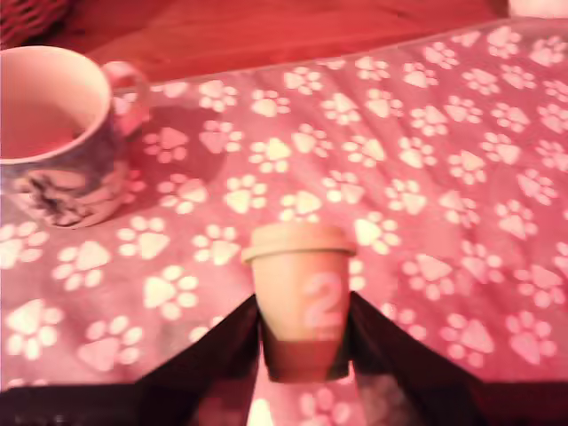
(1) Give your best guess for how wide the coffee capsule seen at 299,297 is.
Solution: 2.6 cm.
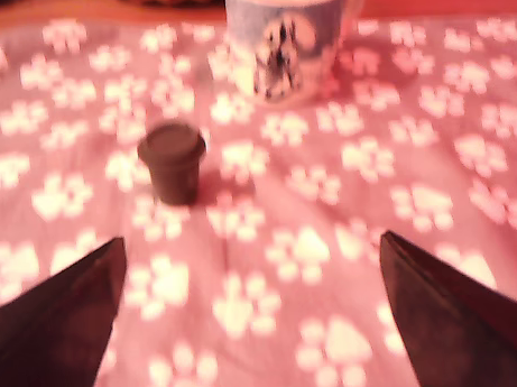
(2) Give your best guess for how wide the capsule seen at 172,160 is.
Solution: 3.2 cm.
